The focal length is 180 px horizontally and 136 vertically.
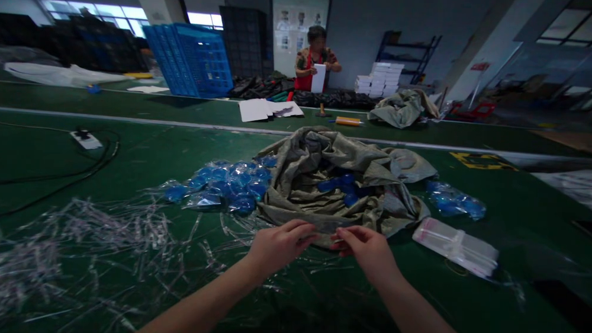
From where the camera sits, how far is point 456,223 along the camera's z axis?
52.1cm

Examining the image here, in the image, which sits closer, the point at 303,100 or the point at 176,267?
the point at 176,267

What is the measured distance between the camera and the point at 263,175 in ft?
1.99

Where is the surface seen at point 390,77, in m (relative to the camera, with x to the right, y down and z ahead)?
(0.946, -1.177, 1.871)

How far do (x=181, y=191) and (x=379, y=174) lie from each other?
0.61m

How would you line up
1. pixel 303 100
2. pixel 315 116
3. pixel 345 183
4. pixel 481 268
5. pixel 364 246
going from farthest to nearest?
pixel 303 100 > pixel 315 116 > pixel 345 183 > pixel 481 268 > pixel 364 246

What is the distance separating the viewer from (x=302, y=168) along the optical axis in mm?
667

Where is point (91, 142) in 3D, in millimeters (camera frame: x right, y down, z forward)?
(-847, -128, 821)

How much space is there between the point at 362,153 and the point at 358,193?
0.18 m

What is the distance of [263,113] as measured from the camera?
49.96 inches

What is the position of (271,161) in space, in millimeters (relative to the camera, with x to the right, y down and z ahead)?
(-88, -23, 684)

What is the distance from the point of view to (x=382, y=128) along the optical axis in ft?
4.24

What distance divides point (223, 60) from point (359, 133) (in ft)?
4.58

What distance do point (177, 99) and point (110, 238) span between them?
1.51 m

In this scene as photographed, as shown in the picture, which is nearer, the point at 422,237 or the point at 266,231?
the point at 266,231

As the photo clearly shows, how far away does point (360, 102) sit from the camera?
65.20 inches

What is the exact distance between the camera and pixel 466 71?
352.4 centimetres

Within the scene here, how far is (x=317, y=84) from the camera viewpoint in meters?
2.03

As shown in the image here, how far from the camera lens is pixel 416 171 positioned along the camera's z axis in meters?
0.68

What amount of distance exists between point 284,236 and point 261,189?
0.31 m

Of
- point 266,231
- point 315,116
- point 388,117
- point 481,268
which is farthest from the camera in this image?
point 315,116

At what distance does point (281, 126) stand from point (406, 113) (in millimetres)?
870

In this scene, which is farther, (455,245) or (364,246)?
(455,245)
